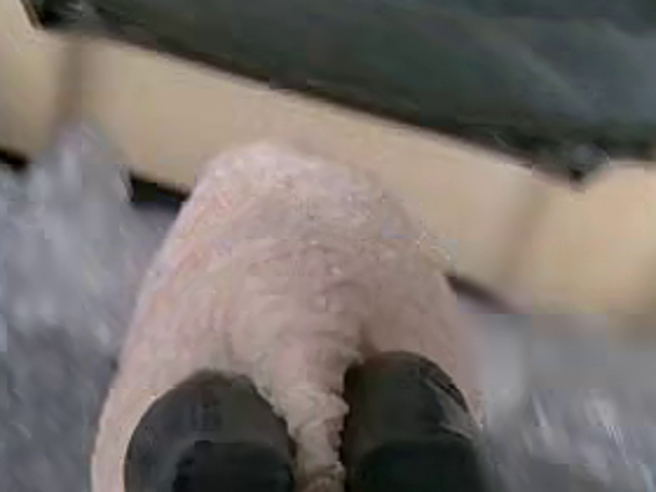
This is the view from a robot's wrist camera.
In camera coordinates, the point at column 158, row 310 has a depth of 12.3 cm.
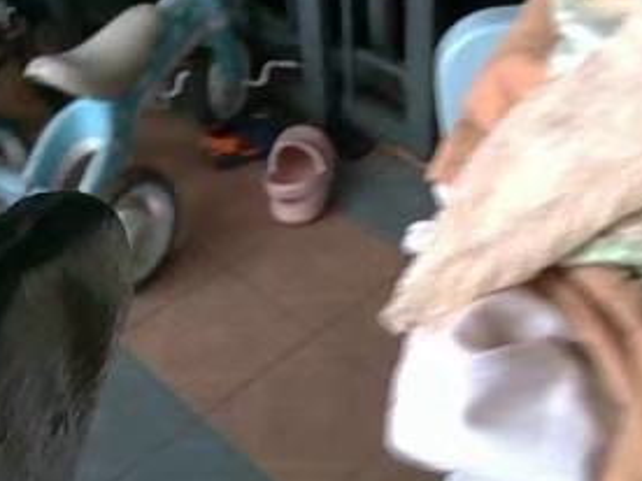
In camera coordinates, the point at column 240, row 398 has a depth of 118.6 cm.
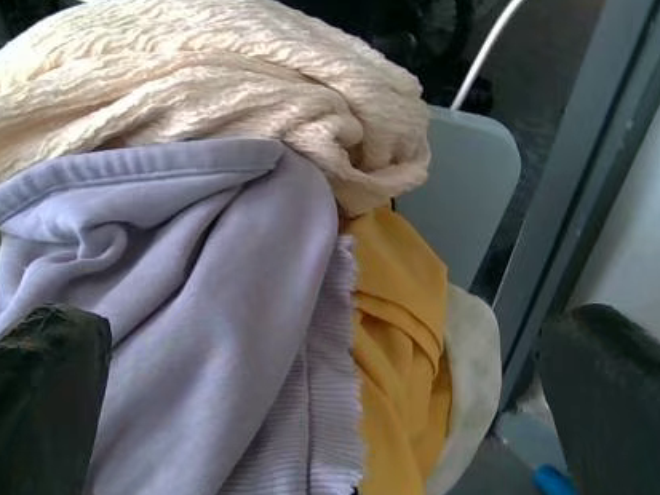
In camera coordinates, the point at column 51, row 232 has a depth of 22.8 cm.
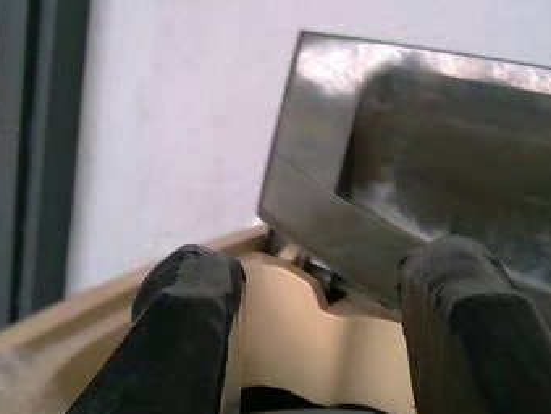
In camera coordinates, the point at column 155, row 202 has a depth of 74.5 cm.
